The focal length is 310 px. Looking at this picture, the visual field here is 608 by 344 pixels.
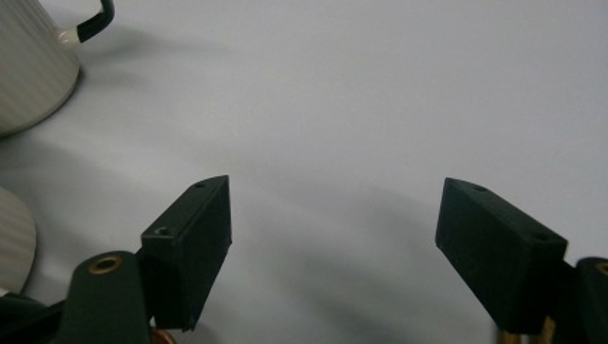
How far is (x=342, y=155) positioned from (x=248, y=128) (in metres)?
0.053

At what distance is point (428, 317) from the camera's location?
0.117m

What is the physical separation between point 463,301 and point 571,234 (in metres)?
0.058

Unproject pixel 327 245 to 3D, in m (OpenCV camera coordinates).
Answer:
(0.010, 0.032, 0.134)

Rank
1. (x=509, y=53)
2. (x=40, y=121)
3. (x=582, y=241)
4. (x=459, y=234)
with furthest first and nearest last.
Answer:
(x=509, y=53), (x=40, y=121), (x=582, y=241), (x=459, y=234)

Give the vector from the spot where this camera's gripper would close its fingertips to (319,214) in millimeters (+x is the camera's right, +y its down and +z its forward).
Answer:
(-2, 13, 30)

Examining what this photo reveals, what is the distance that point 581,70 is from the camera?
0.599ft

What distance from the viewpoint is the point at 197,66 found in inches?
7.82

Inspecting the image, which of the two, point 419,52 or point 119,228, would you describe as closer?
point 119,228

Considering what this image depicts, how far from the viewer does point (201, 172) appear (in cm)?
15.7

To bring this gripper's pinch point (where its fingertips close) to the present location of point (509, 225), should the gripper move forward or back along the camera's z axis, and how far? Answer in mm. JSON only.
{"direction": "back", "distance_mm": 43}

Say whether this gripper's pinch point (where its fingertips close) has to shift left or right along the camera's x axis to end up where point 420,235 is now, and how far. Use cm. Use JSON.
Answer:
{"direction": "right", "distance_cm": 4.2}

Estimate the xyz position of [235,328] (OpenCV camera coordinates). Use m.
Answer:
(-0.026, 0.060, 0.118)

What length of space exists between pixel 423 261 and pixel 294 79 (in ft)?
0.407

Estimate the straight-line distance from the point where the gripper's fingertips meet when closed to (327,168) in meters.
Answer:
0.044

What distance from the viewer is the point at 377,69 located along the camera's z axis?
192 millimetres

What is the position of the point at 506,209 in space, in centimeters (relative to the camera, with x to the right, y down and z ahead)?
(5.0, 0.9, 7.6)

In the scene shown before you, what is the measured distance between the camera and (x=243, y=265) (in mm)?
131

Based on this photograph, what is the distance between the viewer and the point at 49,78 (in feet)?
0.549

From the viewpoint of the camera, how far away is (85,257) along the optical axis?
0.445 feet

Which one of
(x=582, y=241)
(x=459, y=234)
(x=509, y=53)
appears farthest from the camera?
(x=509, y=53)

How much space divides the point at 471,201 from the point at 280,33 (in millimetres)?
177

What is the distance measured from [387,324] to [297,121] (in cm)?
10.8

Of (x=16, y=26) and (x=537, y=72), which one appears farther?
(x=537, y=72)

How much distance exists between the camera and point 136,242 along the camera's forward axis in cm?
13.8

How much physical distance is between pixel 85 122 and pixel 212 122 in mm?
74

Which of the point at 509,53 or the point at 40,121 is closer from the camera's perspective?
the point at 40,121
